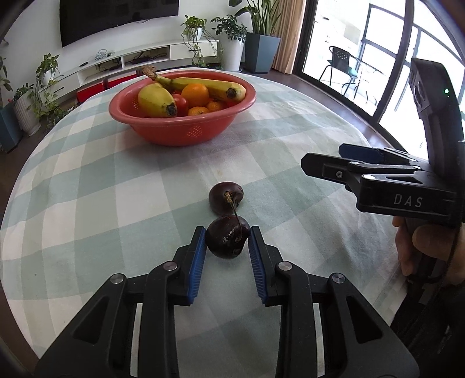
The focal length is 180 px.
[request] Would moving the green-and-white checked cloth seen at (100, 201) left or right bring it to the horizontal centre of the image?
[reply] right
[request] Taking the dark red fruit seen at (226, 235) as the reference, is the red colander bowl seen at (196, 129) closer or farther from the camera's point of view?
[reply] farther
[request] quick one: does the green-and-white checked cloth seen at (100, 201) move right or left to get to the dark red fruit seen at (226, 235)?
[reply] right
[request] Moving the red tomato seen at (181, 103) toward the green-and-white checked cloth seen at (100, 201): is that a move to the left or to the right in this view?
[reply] left
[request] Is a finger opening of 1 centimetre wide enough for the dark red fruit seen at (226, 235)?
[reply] No.
